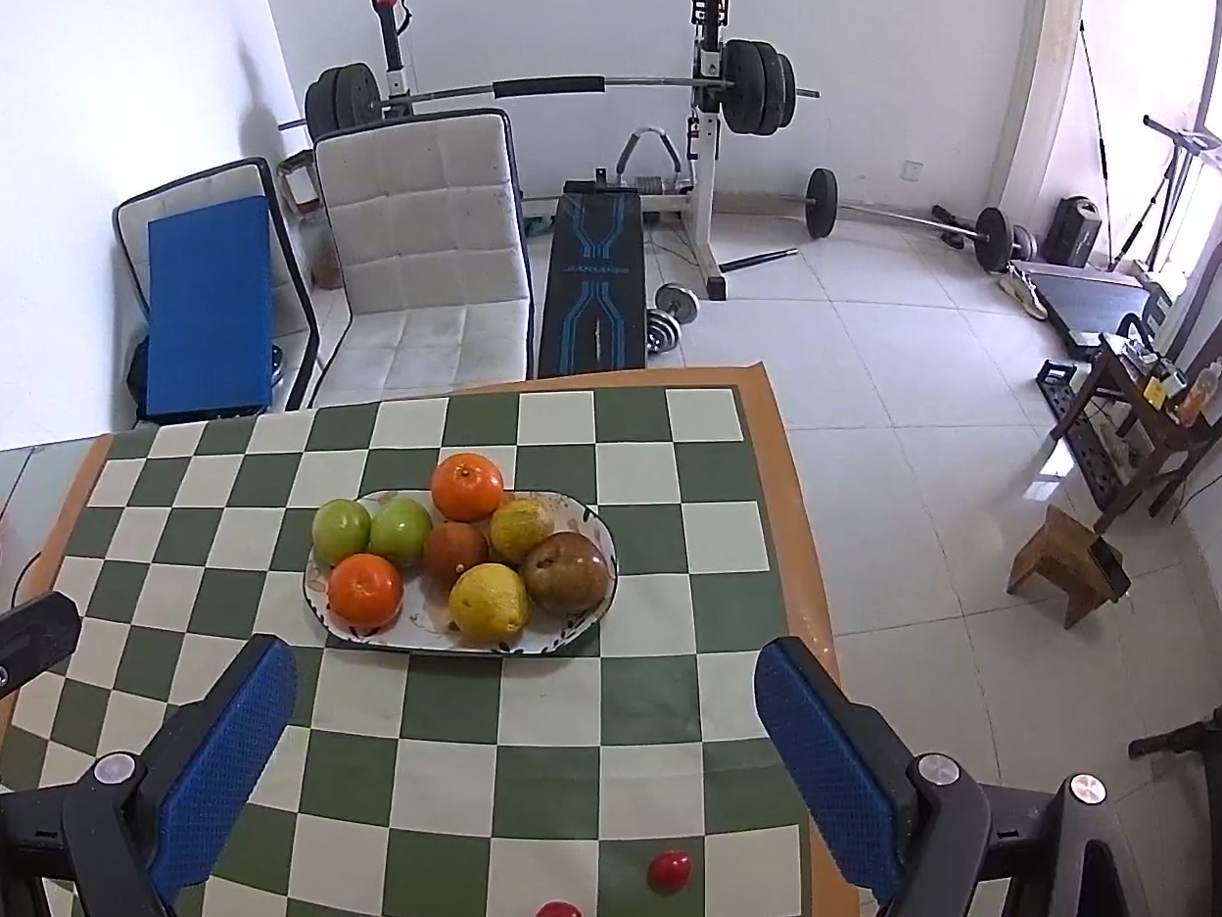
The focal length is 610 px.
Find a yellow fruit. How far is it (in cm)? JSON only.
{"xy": [487, 602], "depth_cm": 44.0}
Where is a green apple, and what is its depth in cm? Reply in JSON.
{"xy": [340, 531], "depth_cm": 49.9}
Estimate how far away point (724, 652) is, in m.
0.459
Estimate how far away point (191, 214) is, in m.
1.021
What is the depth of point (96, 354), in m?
1.039
